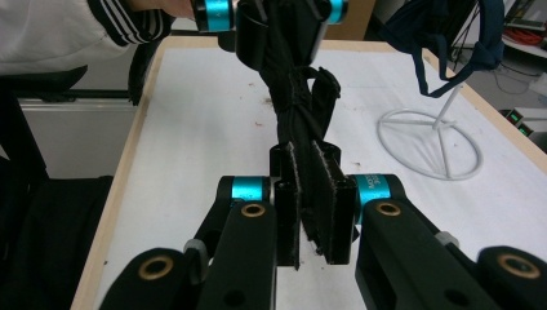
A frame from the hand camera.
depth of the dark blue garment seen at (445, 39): 9.3 inches
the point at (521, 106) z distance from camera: 70.6 inches
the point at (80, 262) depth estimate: 13.4 inches
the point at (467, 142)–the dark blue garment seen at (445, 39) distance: 8.3 inches
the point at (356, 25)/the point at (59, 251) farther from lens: the point at (356, 25)
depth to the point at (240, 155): 13.0 inches
